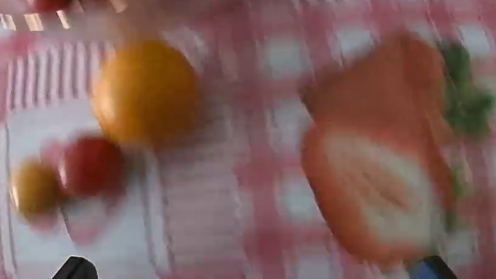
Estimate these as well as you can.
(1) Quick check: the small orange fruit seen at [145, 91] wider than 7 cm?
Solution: No.
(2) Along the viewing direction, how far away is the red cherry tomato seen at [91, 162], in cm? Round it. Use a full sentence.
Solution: Measured from the camera, the red cherry tomato seen at [91, 162] is 13 cm away.
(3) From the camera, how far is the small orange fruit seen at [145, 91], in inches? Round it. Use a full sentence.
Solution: The distance between the lens and the small orange fruit seen at [145, 91] is 5 in.
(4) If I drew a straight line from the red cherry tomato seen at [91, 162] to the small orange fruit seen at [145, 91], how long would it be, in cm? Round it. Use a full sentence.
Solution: distance from the red cherry tomato seen at [91, 162] to the small orange fruit seen at [145, 91] is roughly 4 cm
